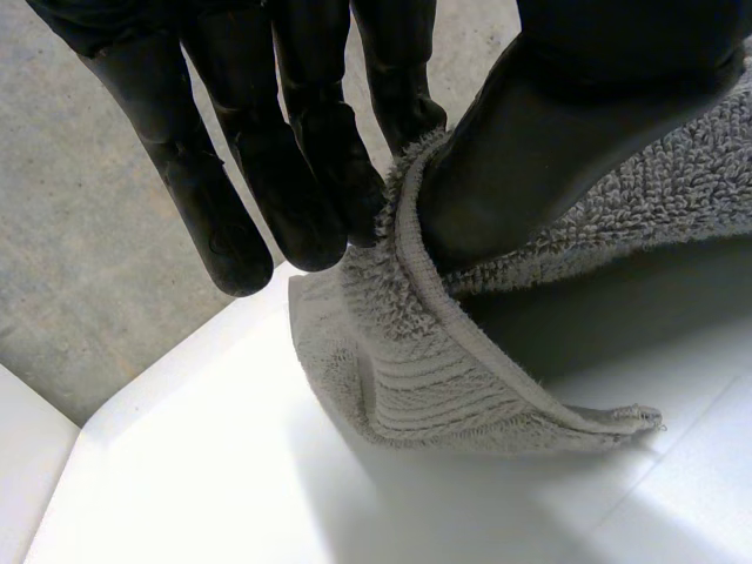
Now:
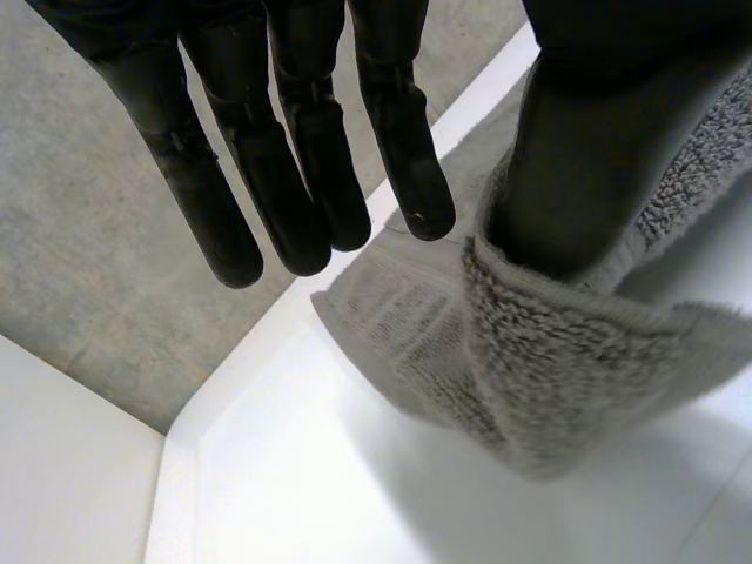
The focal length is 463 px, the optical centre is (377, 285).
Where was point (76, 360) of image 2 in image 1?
[1, 337]
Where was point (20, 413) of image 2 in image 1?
out of view
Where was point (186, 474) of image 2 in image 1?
[89, 475]
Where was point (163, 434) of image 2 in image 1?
[79, 426]
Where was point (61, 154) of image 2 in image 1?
[25, 129]
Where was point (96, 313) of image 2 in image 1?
[32, 293]
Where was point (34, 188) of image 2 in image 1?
out of view
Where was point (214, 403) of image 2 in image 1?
[135, 405]
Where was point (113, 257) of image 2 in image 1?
[60, 240]
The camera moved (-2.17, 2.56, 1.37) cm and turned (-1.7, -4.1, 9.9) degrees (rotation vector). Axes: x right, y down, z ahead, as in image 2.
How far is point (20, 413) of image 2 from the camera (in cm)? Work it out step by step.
Same point in image 1: out of view, so can't triangulate
Depth ≈ 42.9 cm
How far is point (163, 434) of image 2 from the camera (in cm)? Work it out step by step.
Same point in image 1: (79, 426)
Lens distortion: small
Corrected for the turn = (79, 426) rotated by (1.7, 4.1, -9.9) degrees = (152, 450)
Shift in y = 450 − 434 = 16 px
Pixels from centre = 450 − 285 = 165 px
Depth = (focal length × move down − pixels from centre × move ahead) ÷ shift = (463 × 2.56 − 165 × 1.37) ÷ 16 = (1185.28 − 226.05) ÷ 16 = 959.23 ÷ 16 = 60.0 cm
